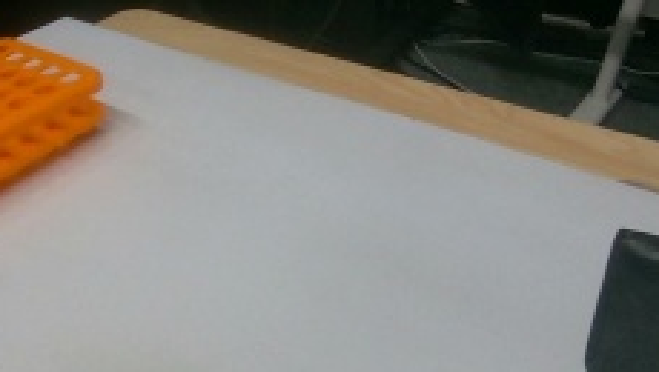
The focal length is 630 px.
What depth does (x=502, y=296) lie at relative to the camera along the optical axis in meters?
0.34

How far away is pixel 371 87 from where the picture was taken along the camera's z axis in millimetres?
555

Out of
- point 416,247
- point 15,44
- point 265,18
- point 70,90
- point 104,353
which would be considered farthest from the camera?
point 265,18

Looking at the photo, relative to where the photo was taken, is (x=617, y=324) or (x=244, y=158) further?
(x=244, y=158)

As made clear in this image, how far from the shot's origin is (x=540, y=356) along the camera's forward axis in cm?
30.7

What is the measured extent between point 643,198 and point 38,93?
0.39 meters

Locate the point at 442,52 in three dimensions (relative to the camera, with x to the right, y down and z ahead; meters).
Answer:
(0.338, -0.411, 2.043)

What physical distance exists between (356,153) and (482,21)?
1805 mm

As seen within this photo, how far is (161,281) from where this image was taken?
0.33 m

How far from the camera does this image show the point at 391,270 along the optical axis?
34.9 cm

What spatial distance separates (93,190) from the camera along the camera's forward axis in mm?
395

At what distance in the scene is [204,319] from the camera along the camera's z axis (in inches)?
12.25

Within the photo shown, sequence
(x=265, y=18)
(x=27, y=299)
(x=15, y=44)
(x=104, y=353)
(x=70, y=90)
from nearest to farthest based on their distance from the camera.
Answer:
(x=104, y=353) → (x=27, y=299) → (x=70, y=90) → (x=15, y=44) → (x=265, y=18)

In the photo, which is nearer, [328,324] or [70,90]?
[328,324]

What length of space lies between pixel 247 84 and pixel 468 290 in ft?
0.87

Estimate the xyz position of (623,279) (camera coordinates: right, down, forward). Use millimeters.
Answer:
(38, 12, 88)

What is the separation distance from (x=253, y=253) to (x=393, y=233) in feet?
0.27

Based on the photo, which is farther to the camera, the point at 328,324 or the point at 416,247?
the point at 416,247

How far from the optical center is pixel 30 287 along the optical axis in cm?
32.1

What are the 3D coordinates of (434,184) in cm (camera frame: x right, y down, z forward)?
(6.4, 0.0, 41.3)

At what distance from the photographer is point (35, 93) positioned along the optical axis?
0.40m

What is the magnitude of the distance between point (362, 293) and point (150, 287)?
0.373ft

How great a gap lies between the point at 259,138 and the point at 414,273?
0.16 m
